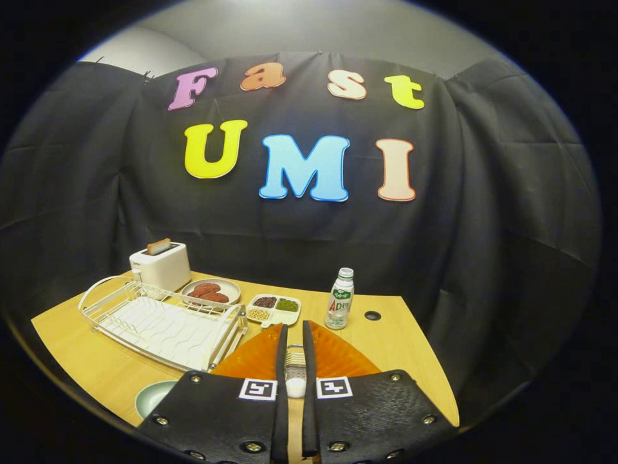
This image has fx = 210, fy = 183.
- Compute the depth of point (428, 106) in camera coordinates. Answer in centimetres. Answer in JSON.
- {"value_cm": 69}
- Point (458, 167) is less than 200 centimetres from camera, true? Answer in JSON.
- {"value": true}
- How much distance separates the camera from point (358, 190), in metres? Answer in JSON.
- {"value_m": 0.80}
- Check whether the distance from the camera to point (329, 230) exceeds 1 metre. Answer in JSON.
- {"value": false}
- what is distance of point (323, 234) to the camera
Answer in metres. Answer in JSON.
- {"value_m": 0.83}
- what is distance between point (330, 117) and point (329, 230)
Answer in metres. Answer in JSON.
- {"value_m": 0.54}
